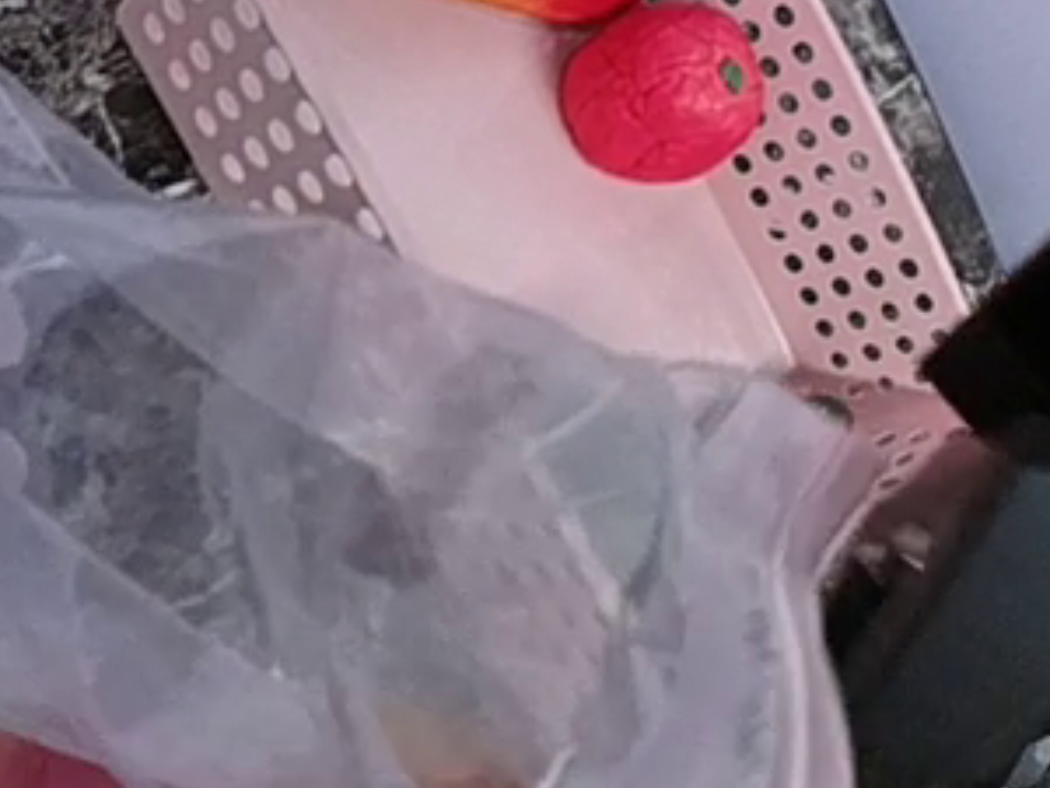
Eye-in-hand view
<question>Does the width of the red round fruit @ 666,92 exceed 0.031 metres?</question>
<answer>yes</answer>
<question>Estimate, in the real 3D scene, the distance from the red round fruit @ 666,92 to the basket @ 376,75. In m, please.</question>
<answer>0.095 metres</answer>
